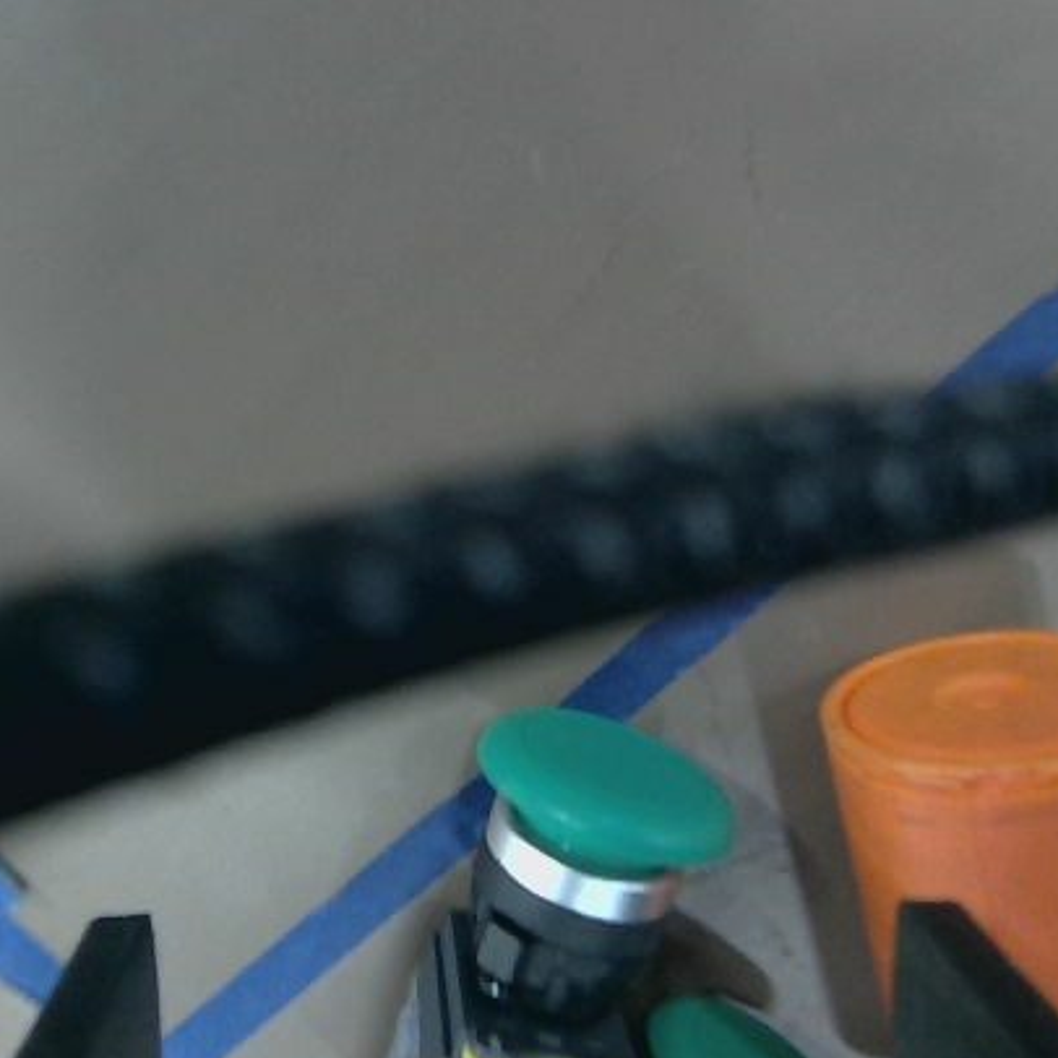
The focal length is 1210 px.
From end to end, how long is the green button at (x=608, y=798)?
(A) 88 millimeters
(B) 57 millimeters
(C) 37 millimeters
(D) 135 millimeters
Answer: (C) 37 millimeters
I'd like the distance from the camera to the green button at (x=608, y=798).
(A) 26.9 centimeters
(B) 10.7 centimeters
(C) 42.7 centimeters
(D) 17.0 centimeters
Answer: (D) 17.0 centimeters
